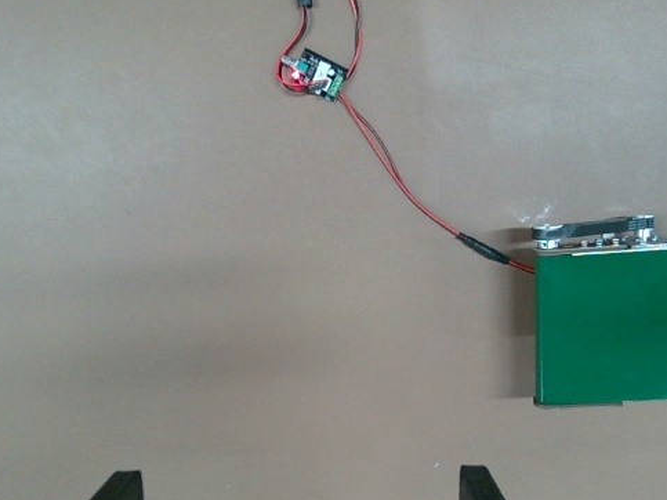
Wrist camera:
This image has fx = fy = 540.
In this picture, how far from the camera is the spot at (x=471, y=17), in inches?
Maybe 20.8 inches.
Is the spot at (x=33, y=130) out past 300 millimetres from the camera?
Yes
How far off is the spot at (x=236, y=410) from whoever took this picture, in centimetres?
61.2 centimetres or so.
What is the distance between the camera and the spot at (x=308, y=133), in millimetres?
Estimated at 558 millimetres.
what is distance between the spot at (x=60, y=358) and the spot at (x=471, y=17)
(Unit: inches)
About 22.9 inches, straight-line.
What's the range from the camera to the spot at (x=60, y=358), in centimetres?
Looks like 61.7 centimetres.
